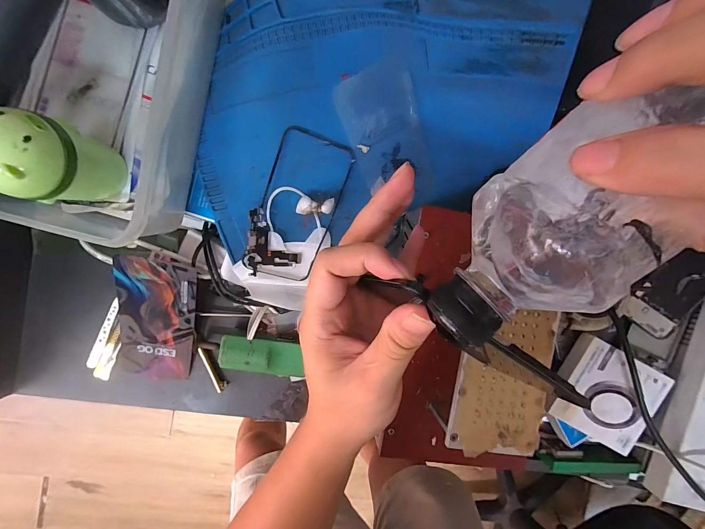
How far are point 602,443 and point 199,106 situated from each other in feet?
1.86

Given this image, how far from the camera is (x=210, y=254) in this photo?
1.087ft

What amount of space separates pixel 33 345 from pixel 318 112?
1.368ft

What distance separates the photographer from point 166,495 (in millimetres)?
1224

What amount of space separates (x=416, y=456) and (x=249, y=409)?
0.21m

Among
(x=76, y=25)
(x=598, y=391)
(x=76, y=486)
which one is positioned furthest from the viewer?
(x=76, y=486)

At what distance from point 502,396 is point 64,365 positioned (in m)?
0.48

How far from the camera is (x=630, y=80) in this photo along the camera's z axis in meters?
0.10

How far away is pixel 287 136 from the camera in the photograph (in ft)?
0.97

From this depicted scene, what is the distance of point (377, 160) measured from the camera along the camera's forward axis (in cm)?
32.7

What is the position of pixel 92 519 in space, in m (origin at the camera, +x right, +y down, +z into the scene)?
(-0.971, 0.951, 1.164)

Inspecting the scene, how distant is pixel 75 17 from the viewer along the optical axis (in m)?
0.26

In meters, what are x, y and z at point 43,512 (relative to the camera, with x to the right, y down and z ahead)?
(-1.110, 0.890, 1.120)

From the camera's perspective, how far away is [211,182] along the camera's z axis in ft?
0.99

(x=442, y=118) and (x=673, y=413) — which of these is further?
(x=673, y=413)

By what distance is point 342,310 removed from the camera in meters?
0.19

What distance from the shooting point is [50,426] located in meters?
1.15

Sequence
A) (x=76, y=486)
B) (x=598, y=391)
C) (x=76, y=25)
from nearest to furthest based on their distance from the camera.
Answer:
(x=76, y=25)
(x=598, y=391)
(x=76, y=486)

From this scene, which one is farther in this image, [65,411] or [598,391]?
[65,411]

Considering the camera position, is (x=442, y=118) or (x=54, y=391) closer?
(x=442, y=118)

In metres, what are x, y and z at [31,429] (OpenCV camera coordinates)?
(-1.165, 0.598, 1.132)

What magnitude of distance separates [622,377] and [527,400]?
180 mm

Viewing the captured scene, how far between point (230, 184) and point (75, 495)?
1.56 m
